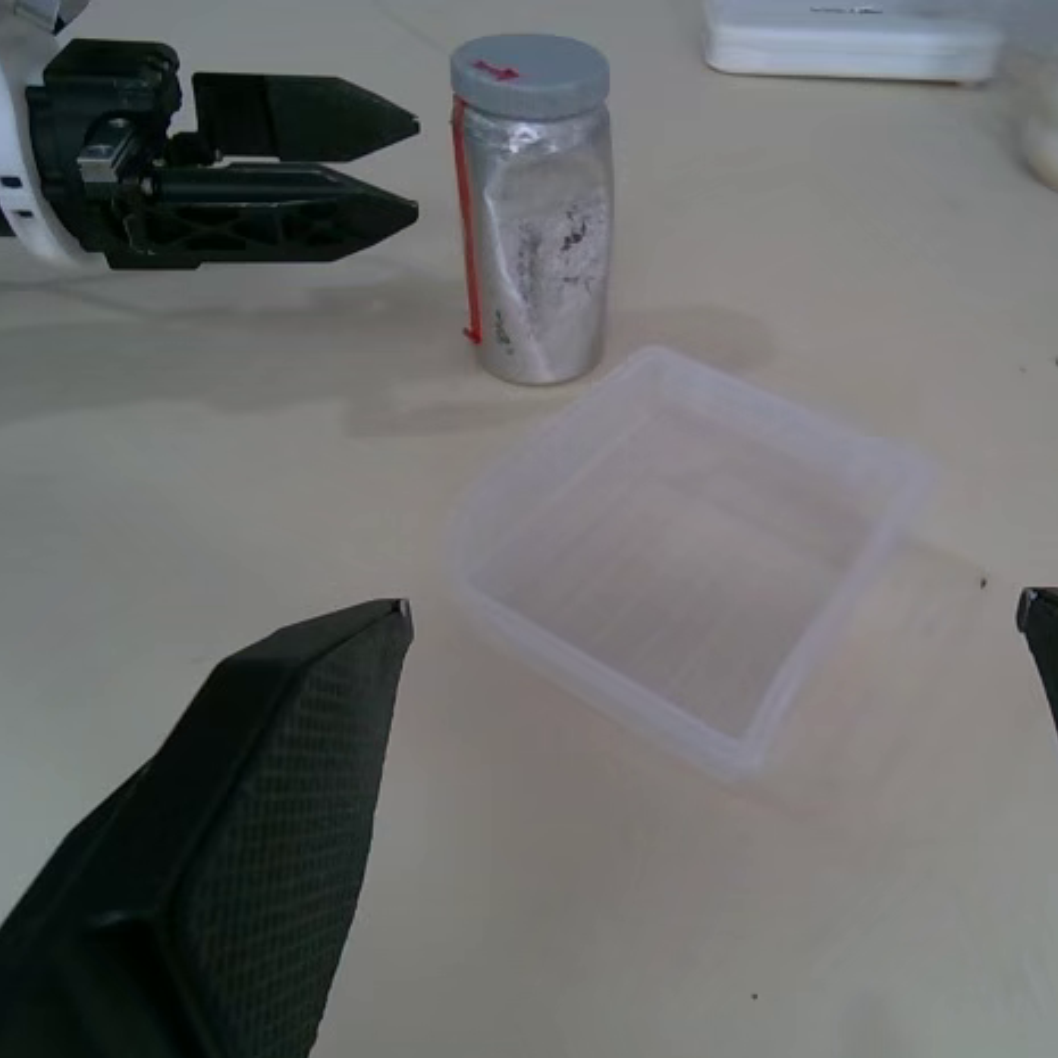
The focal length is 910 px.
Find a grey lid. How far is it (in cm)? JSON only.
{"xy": [540, 78], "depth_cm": 26.5}
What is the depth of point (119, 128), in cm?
24.9
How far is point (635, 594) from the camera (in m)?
0.27
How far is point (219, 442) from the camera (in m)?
0.30
